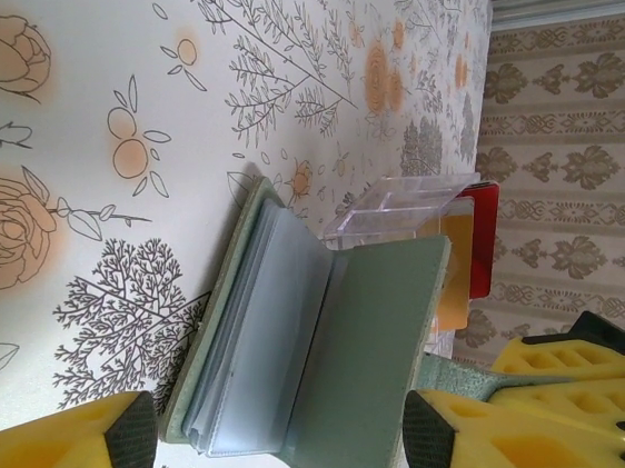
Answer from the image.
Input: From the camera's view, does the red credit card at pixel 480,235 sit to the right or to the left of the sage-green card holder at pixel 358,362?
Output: right
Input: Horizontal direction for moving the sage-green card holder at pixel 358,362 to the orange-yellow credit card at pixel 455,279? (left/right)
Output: right
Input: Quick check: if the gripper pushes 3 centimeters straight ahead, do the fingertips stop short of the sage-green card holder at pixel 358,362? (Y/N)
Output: Y.
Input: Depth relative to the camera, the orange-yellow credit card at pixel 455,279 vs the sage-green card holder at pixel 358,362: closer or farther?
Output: farther
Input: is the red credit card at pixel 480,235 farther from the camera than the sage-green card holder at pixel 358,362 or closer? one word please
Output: farther
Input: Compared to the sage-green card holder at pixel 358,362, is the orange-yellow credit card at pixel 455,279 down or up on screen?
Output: up
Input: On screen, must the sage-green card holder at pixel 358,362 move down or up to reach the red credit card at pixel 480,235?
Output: up
